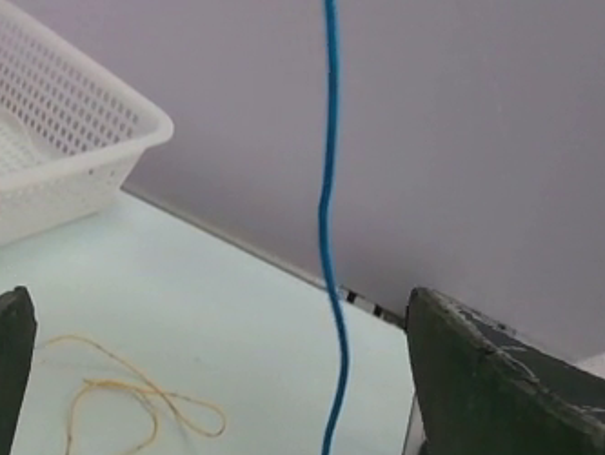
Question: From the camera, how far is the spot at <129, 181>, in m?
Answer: About 0.773 m.

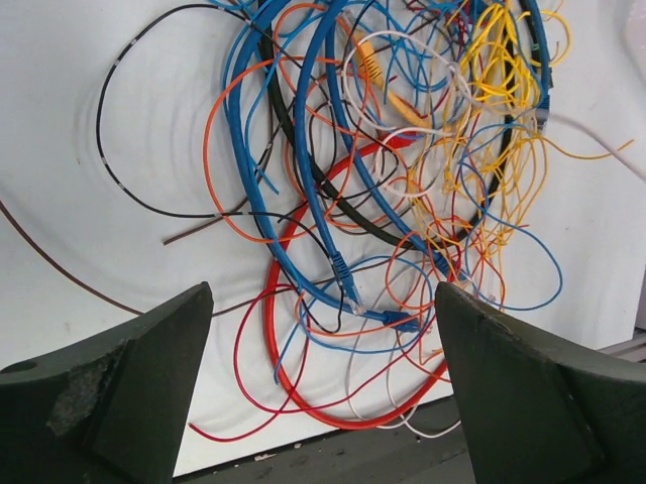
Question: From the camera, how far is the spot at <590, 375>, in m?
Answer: About 0.065 m.

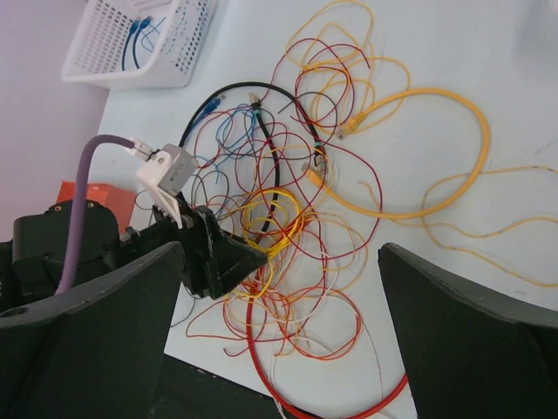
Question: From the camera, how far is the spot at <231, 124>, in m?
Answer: About 0.554 m.

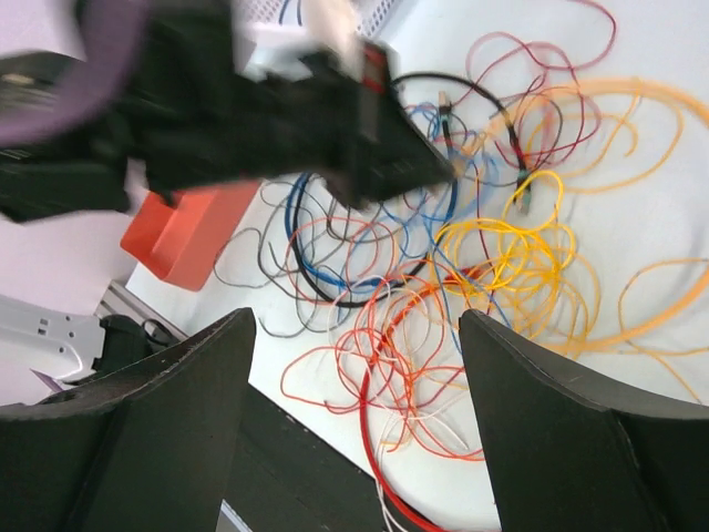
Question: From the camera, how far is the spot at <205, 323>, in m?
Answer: About 0.615 m.

